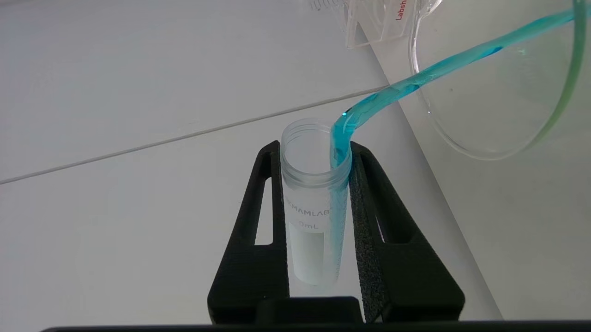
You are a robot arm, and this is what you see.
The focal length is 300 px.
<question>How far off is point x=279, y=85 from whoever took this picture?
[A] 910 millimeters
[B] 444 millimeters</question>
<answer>B</answer>
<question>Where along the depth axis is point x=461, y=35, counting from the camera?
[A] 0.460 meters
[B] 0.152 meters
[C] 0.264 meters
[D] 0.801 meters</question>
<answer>C</answer>
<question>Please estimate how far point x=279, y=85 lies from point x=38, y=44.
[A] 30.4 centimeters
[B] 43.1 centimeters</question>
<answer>B</answer>
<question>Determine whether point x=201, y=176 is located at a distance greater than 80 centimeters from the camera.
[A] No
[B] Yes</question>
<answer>A</answer>
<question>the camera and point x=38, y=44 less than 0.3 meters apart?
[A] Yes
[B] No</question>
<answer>B</answer>
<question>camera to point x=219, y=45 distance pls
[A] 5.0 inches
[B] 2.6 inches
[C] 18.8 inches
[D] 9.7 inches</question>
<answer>C</answer>
